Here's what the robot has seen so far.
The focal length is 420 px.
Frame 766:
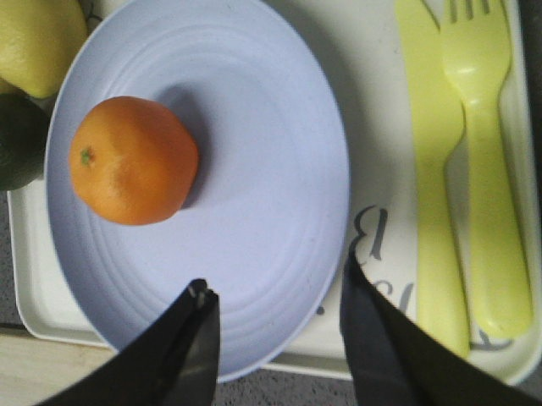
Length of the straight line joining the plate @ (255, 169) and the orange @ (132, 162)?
Somewhere around 69 millimetres.
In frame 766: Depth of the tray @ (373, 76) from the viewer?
That's 206 millimetres.
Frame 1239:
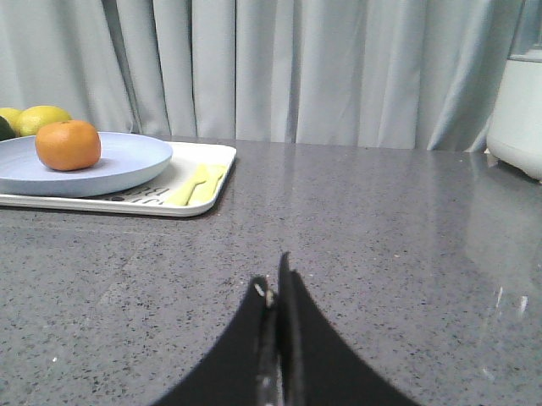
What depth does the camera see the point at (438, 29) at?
Its depth is about 693 millimetres.
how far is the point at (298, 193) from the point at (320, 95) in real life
285 millimetres or so.
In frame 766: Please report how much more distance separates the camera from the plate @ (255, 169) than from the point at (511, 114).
Looks like 68 millimetres.
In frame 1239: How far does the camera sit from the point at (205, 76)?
741 millimetres.
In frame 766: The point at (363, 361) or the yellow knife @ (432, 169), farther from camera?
The yellow knife @ (432, 169), I'd say.
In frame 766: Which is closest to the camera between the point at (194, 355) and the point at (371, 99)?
The point at (194, 355) is closer to the camera.
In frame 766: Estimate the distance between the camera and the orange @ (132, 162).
Close to 208 millimetres.
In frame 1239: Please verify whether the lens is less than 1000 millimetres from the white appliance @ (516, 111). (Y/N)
Y.
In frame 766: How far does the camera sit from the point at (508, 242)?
174 millimetres or so.
